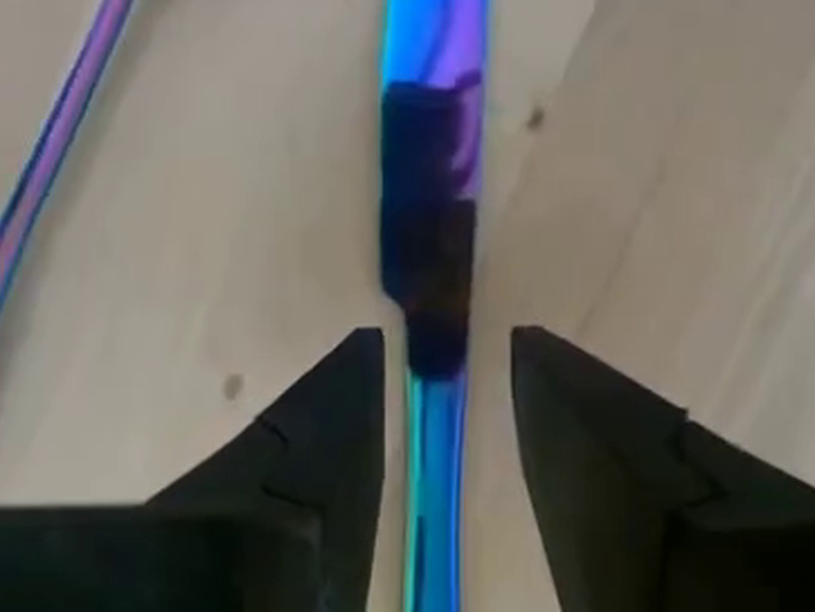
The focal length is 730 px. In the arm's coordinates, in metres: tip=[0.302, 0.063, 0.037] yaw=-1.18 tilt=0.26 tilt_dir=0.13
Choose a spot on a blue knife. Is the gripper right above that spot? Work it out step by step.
Blue knife: at (433, 102)
Where the gripper would land: (420, 308)
Error right in the image ≈ 0.003 m
Error up in the image ≈ 0.043 m
Image right, in the arm's axes = (cos(yaw), sin(yaw)) = (cos(-1.18), sin(-1.18)) = (0.381, -0.925)
Image up, in the arm's axes = (-sin(yaw), cos(yaw)) = (0.925, 0.381)
Move = error right · image right + error up · image up = 0.003 · (0.381, -0.925) + 0.043 · (0.925, 0.381) = (0.041, 0.014) m
New position = tip + move = (0.302, 0.063) + (0.041, 0.014) = (0.343, 0.077) m
Distance to move = √(0.041² + 0.014²) = 0.043 m
Lined up (within 0.02 m)? 0.043 ≥ 0.02, so no
